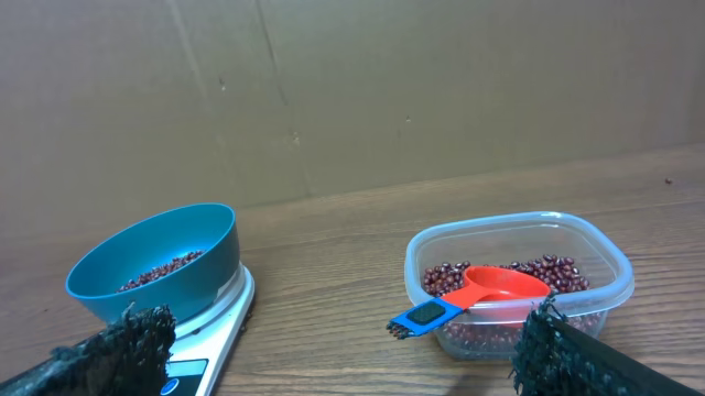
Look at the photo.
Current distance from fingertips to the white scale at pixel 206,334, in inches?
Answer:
12.0 inches.
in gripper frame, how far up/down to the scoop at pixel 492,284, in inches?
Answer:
4.3 inches down.
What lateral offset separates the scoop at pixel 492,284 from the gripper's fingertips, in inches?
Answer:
4.4 inches to the right.
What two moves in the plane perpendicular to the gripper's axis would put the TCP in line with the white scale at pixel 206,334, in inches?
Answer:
5.5 inches to the left / 7.7 inches down.
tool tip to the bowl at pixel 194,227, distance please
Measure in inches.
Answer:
15.8 inches.
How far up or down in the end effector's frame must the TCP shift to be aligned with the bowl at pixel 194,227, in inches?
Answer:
5.8 inches down.
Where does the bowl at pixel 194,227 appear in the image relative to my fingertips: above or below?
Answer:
Above.
